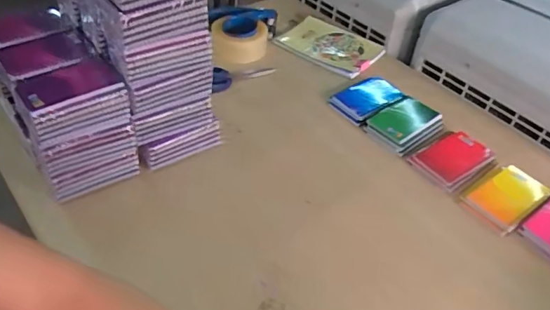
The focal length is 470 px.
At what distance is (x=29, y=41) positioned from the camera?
0.759 meters

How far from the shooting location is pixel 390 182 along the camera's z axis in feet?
2.683

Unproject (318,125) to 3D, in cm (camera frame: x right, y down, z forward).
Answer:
(8.6, -5.9, 93.3)

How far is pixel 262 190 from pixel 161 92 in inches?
8.89

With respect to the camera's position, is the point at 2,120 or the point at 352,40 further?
the point at 352,40

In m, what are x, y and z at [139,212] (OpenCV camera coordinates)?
(-0.217, 0.093, 0.746)

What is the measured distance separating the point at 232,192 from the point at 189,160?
110 mm

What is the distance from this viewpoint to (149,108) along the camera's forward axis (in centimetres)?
72.8

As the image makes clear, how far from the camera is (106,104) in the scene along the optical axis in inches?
26.85

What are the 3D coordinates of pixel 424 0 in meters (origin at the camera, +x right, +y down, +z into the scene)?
(0.351, -0.363, 1.109)

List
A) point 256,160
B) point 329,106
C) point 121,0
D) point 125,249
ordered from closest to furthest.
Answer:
1. point 121,0
2. point 125,249
3. point 256,160
4. point 329,106

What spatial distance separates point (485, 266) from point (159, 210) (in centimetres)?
51.0

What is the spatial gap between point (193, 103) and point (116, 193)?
0.636 feet

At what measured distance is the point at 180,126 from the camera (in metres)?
0.787

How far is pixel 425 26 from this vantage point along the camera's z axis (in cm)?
109.0

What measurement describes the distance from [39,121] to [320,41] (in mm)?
731

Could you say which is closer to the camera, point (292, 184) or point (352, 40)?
point (292, 184)

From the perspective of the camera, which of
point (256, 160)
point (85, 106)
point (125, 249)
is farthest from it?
point (256, 160)

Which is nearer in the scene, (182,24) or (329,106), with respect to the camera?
(182,24)

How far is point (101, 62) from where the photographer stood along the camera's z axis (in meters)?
0.745

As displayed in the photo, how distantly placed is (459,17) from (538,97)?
0.252 meters

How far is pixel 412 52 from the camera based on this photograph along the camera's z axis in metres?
1.131

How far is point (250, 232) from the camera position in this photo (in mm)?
730
